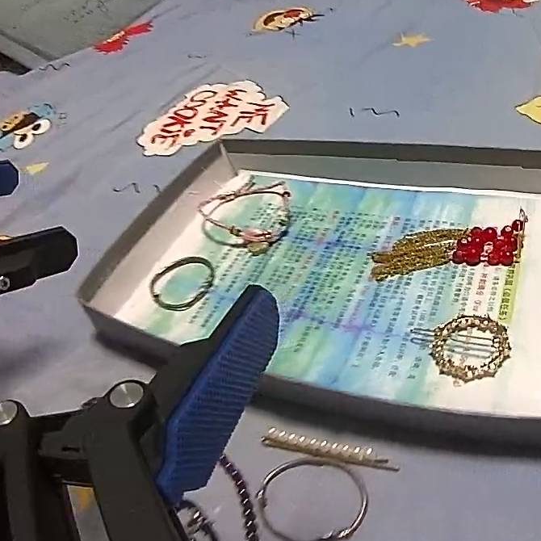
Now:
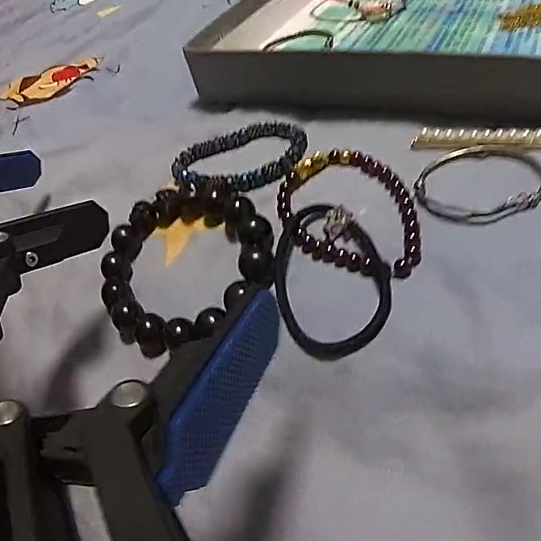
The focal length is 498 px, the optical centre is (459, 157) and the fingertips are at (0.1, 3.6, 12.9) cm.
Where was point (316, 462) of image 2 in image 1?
out of view
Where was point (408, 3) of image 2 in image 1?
[291, 225]
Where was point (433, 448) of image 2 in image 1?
out of view
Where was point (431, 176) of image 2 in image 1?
[273, 483]
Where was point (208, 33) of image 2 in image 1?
[94, 276]
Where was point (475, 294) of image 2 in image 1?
out of view
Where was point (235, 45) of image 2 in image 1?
[119, 287]
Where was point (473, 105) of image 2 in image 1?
[321, 403]
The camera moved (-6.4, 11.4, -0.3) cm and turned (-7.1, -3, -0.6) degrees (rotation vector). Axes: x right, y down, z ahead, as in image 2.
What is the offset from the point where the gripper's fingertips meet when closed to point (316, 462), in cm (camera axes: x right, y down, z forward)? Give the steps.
In image 1: out of view, so can't triangulate
Depth ≈ 11.8 cm
Right of the camera ≈ -4.1 cm
Down from the camera ≈ 8.7 cm
From the fingertips = (right, down, depth) − fingertips = (-4.1, 8.7, 11.8) − (0.1, 3.6, 12.9) = (-4.2, 5.1, -1.1) cm
Would the fingertips close on that exact spot? no
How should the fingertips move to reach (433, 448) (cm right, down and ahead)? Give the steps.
In image 1: out of view, so can't triangulate
Depth ≈ 12.0 cm
Right of the camera ≈ -0.7 cm
Down from the camera ≈ 8.0 cm
From the fingertips = (right, down, depth) − fingertips = (-0.7, 8.0, 12.0) − (0.1, 3.6, 12.9) = (-0.8, 4.4, -0.9) cm
Would the fingertips close on that exact spot? no
